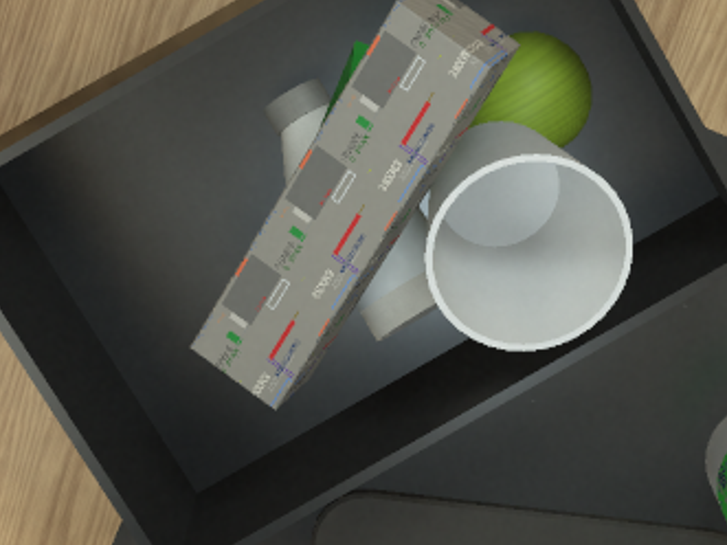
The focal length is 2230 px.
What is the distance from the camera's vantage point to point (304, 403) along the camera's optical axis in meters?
1.086

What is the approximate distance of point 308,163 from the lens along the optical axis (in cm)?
91.6

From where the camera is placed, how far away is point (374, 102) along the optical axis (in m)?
0.895

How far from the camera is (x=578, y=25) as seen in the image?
1044 millimetres

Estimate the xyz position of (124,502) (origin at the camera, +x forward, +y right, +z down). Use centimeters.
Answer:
(97.5, -10.2, 9.8)

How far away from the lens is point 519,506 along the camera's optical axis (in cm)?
109.6

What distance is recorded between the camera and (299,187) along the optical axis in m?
0.921

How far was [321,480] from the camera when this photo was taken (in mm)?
993

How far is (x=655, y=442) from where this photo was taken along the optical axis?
3.580ft

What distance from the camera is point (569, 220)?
3.241 ft
